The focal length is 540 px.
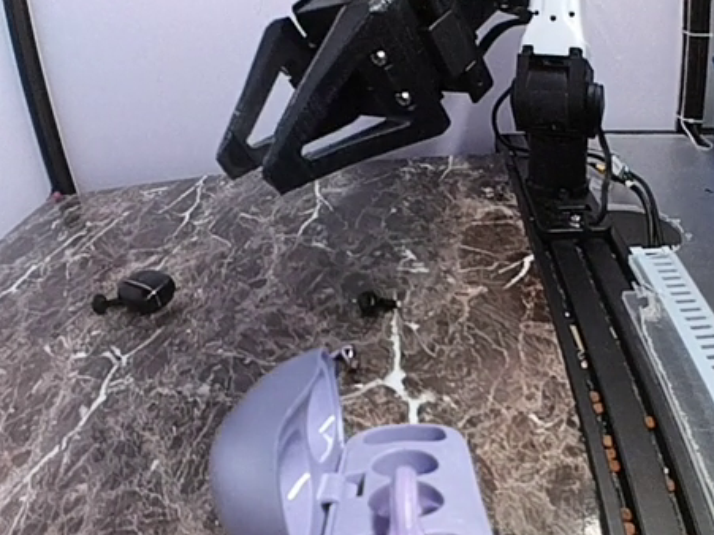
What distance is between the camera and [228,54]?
2.389ft

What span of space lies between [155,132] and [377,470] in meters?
0.815

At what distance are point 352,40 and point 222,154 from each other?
0.085 m

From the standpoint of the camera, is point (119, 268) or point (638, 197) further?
point (119, 268)

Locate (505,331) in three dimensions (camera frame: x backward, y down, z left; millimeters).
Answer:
(-374, 46, -105)

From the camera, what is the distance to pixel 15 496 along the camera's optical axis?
0.942 ft

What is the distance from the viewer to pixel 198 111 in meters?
0.779

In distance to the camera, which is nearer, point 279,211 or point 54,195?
point 279,211

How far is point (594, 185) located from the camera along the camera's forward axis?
21.33 inches

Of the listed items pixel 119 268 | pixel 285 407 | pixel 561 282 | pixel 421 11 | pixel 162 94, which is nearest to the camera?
pixel 285 407

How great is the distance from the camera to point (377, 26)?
0.633 ft

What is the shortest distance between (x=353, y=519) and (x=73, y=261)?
59.3 centimetres

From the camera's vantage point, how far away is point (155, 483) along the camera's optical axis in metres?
0.293

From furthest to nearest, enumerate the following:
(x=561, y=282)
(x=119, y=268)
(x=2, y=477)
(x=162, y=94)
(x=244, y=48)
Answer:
(x=162, y=94)
(x=244, y=48)
(x=119, y=268)
(x=561, y=282)
(x=2, y=477)

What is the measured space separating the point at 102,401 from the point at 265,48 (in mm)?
274

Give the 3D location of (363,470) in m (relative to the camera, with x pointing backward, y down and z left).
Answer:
(-0.100, 0.039, -0.001)

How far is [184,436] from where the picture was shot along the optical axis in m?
0.326

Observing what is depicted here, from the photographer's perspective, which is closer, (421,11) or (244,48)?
(421,11)

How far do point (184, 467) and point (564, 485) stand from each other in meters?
0.218

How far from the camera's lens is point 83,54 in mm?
751

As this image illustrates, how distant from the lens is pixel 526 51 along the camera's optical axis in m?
0.463

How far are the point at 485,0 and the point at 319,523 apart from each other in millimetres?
249

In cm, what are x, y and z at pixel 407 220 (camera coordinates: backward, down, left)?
(-54.2, -4.7, -5.1)
